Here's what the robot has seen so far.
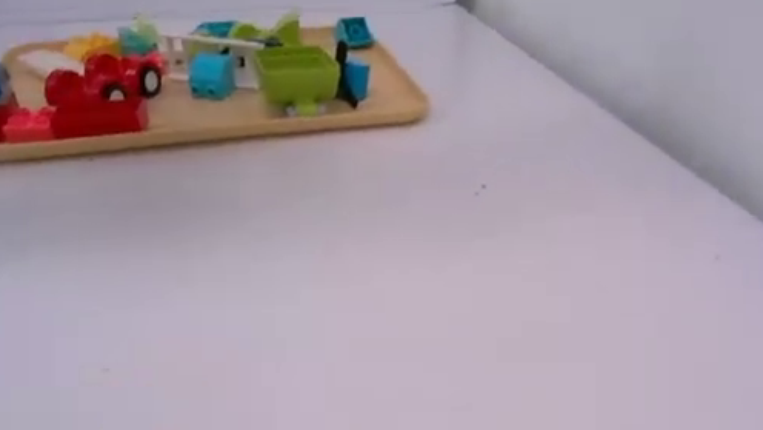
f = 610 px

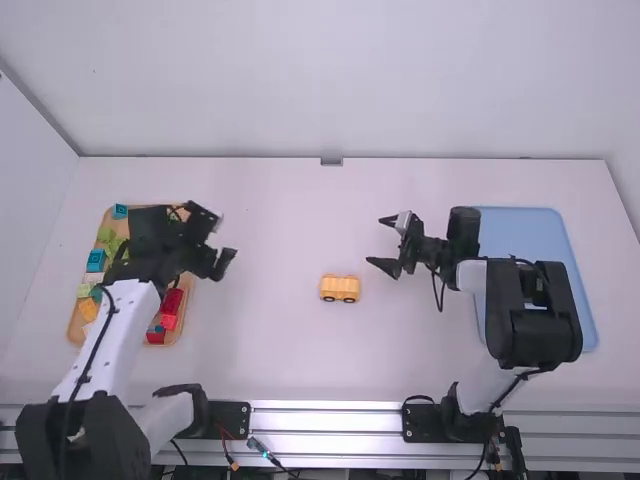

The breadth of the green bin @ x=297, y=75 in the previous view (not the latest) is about sixty-six millimetres.
